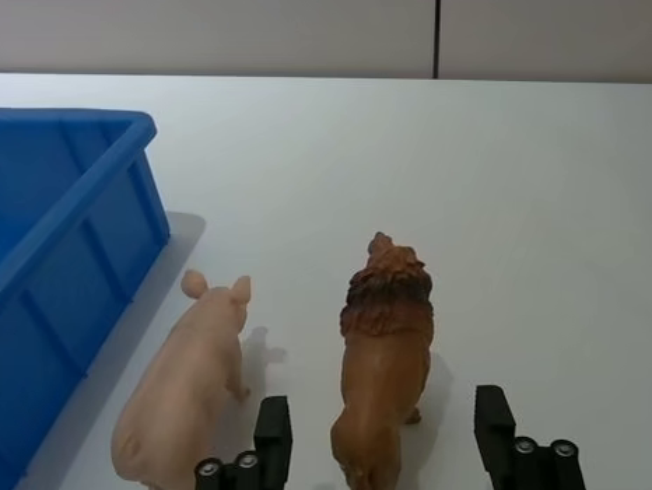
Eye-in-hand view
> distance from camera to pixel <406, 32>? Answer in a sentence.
Relative to the camera, pixel <406, 32> sits at a depth of 45.4 centimeters.
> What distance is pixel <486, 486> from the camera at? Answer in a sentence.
Relative to the camera, pixel <486, 486> sits at a depth of 19.8 centimeters.
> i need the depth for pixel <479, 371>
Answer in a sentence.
The depth at pixel <479, 371> is 23.9 centimeters.
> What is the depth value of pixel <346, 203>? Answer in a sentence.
The distance between the lens and pixel <346, 203> is 34.4 centimeters.
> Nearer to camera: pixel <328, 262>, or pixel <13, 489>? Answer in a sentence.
Looking at pixel <328, 262> and pixel <13, 489>, the camera sits closer to pixel <13, 489>.
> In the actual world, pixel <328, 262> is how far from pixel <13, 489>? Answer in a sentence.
A straight line from pixel <328, 262> to pixel <13, 489> would be 17.3 centimeters long.
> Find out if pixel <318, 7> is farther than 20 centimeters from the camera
yes
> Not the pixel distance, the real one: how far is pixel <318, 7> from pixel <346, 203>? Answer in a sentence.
The direct distance between pixel <318, 7> and pixel <346, 203> works out to 20.3 centimeters.
